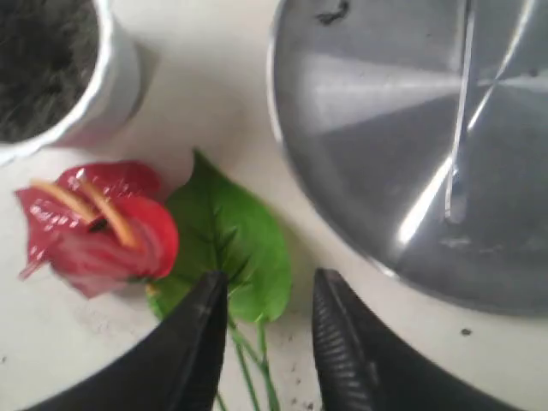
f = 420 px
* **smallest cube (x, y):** no smallest cube in view
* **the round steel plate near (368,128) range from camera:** 24.9 cm
